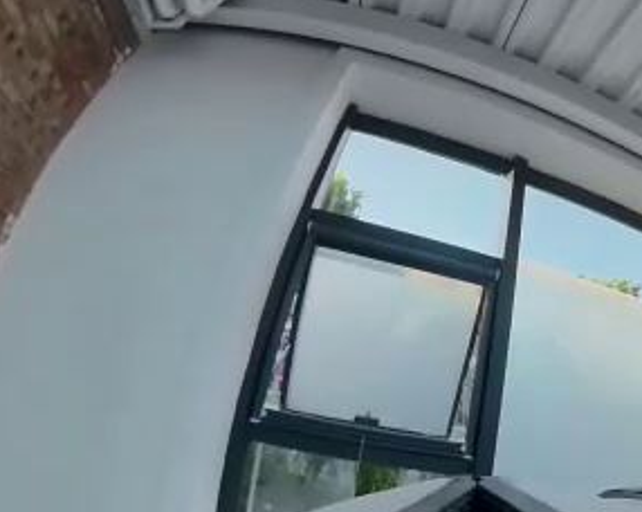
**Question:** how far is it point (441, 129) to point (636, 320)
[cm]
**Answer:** 150.5

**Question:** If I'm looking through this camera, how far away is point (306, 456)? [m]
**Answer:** 1.333

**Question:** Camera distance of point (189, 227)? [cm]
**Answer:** 127.6

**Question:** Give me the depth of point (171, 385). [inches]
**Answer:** 42.0

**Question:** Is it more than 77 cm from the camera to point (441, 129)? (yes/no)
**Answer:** Yes

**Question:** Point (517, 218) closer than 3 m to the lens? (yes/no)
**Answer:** Yes

